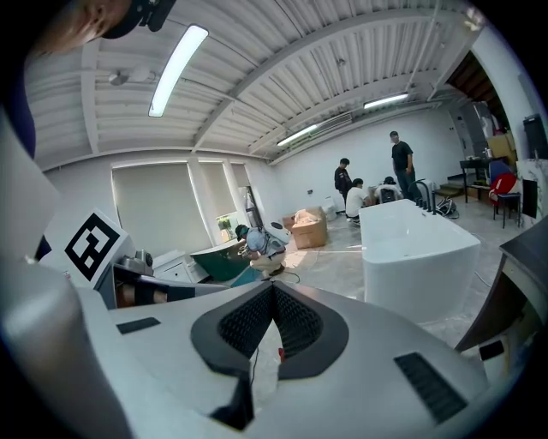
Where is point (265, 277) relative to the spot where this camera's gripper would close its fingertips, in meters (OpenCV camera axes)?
(-0.082, 0.869, 1.794)

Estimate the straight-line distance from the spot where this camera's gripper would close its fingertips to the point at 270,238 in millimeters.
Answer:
1669

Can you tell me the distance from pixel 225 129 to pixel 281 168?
2886 millimetres

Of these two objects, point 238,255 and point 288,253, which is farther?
point 288,253

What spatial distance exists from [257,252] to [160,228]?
185.8 cm

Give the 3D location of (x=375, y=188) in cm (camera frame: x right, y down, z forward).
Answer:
(298.3, -85.2, 308.9)

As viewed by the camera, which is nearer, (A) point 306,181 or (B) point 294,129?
(B) point 294,129

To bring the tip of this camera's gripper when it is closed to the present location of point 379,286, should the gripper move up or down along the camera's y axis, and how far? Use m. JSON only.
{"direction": "down", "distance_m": 0.350}

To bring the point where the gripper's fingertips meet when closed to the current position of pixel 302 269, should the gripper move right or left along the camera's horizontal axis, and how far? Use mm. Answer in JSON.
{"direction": "right", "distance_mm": 462}

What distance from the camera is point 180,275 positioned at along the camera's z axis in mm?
1581

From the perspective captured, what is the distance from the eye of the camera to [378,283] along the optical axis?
0.574 metres

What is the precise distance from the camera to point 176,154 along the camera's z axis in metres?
2.242

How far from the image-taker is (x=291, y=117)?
2752 millimetres

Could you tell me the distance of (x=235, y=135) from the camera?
2867 millimetres

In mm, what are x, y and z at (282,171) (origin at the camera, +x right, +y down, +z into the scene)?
(455, -1842, 5011)

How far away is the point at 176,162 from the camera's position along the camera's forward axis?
90.93 inches

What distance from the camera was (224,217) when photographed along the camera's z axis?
128.59 inches

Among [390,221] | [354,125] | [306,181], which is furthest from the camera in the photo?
[306,181]

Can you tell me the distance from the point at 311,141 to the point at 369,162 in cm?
192.9

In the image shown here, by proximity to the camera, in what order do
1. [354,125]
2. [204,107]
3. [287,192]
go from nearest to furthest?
1. [204,107]
2. [354,125]
3. [287,192]

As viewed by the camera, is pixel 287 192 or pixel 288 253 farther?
pixel 287 192

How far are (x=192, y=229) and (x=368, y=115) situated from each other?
18.202 ft

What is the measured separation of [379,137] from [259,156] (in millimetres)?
3859

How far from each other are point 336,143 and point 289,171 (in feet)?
6.427

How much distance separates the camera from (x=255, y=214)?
14.133ft

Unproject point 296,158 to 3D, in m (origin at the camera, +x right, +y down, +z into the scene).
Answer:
(0.937, -2.232, 4.547)

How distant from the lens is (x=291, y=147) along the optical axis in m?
4.218
